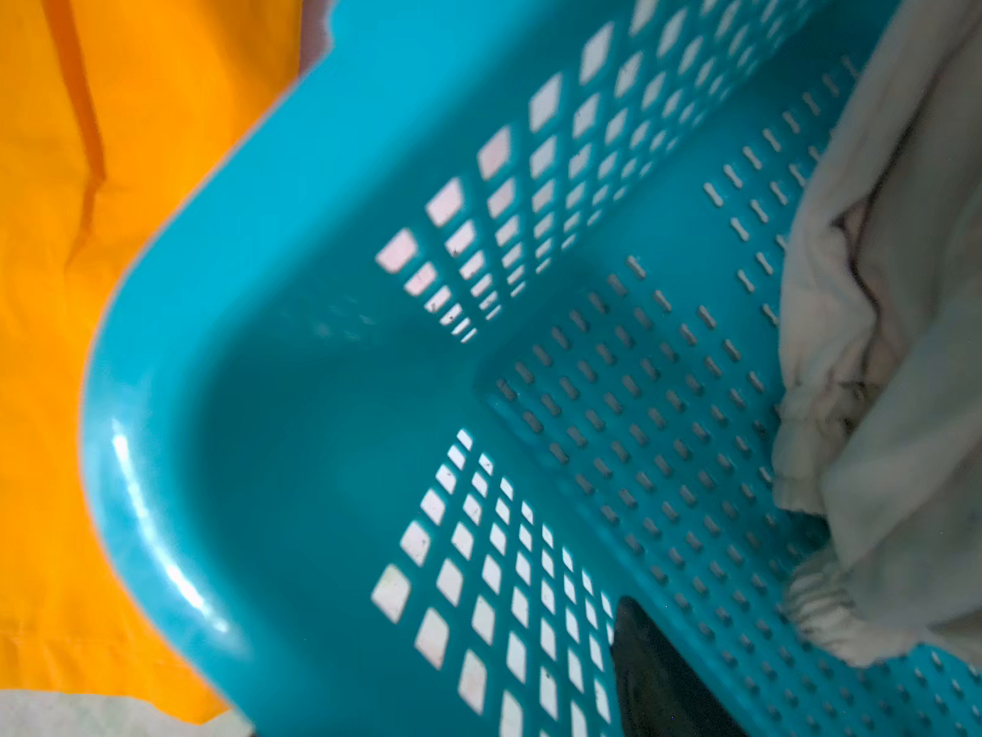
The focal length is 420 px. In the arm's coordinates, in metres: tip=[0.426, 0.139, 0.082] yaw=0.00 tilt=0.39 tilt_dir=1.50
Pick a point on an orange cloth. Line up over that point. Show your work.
Orange cloth: pixel (64, 113)
Spot straight below the gripper: (480, 619)
Error right in the image ≈ -0.128 m
Error up in the image ≈ 0.127 m
Image right, in the arm's axes = (cos(yaw), sin(yaw)) = (cos(0.00), sin(0.00)) = (1.000, 0.000)
Image up, in the arm's axes = (-sin(yaw), cos(yaw)) = (0.000, 1.000)
Move = error right × image right + error up × image up = -0.128 × (1.000, 0.000) + 0.127 × (0.000, 1.000) = (-0.128, 0.127) m
Target = tip + move = (0.426, 0.139) + (-0.128, 0.127) = (0.298, 0.266) m
Length of the move = √((-0.128)² + 0.127²) = 0.180 m
Lined up already (within 0.02 m)? 0.180 ≥ 0.02, so no
